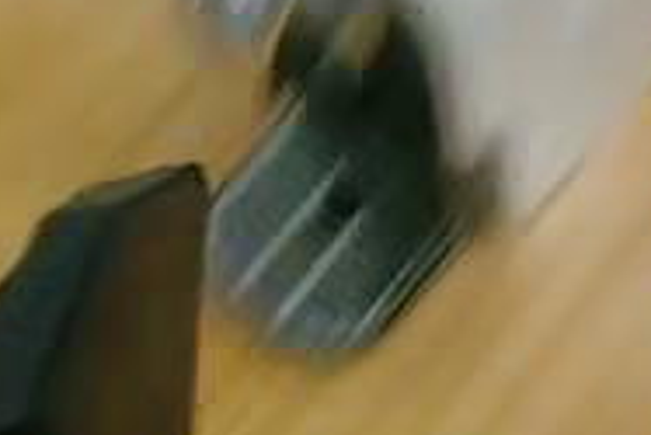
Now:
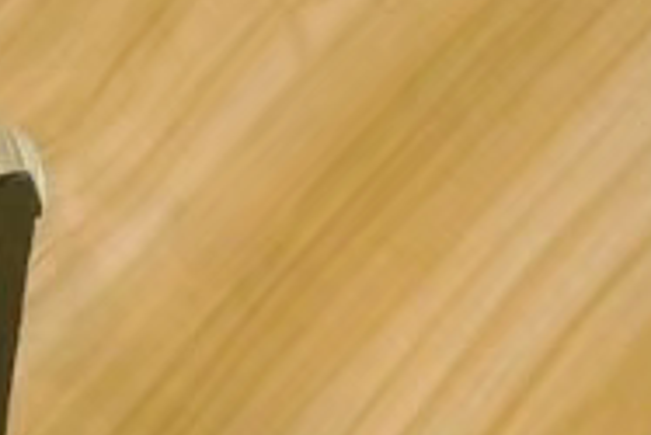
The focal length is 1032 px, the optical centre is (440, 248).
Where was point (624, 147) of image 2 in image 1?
out of view
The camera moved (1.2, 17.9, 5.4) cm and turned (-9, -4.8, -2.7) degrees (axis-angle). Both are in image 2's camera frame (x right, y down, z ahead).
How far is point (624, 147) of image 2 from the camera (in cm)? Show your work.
Match in image 1: out of view, so can't triangulate
Depth by eye: about 30.6 cm
